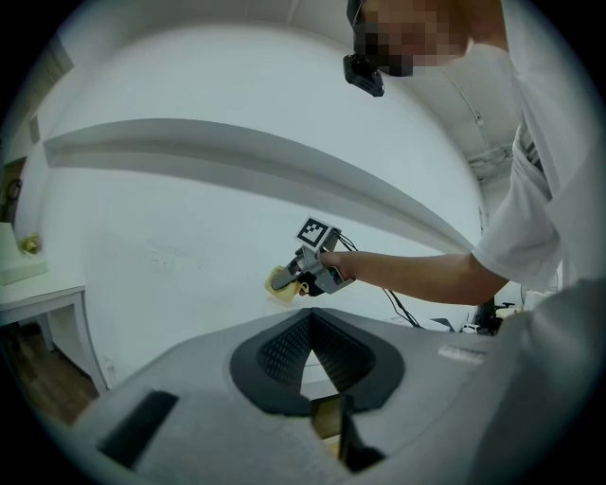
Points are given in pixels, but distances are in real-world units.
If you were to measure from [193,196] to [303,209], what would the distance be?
1.455 ft

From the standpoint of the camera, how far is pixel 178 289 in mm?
411

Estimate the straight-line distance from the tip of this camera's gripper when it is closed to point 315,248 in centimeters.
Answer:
16.8

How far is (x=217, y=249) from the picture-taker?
0.473 metres

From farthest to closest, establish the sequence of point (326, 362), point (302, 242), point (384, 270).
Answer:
point (302, 242)
point (384, 270)
point (326, 362)

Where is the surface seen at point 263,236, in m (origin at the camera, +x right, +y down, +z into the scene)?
(-0.158, -0.021, 0.533)

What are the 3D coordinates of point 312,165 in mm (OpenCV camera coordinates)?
(33, -315, 545)

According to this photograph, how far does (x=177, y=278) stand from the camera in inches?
16.29

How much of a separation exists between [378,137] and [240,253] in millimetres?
805

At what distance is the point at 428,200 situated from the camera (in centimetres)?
67.3

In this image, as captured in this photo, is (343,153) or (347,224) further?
(347,224)

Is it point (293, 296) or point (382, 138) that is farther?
point (382, 138)

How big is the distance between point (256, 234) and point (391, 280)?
1.514ft

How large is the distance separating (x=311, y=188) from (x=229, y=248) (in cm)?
41.8

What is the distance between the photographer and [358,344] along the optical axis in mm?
61

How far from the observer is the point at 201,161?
0.462m

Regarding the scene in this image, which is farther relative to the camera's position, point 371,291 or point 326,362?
point 371,291

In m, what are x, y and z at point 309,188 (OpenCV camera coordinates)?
(0.018, -0.239, 0.610)

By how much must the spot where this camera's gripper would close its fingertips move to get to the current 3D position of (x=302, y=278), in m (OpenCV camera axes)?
(-0.013, 0.028, 0.197)

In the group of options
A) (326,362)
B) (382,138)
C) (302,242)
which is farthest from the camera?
(382,138)

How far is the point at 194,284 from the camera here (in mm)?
435

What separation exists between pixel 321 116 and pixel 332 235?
51.4cm

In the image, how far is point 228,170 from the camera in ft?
1.640

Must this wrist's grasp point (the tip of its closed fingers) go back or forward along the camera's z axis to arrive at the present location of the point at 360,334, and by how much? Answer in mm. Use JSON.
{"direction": "back", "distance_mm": 43}

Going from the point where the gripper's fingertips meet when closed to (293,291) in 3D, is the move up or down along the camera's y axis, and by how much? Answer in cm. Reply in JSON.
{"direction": "down", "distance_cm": 5.7}

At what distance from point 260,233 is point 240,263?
138 millimetres

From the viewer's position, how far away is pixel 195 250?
17.55 inches
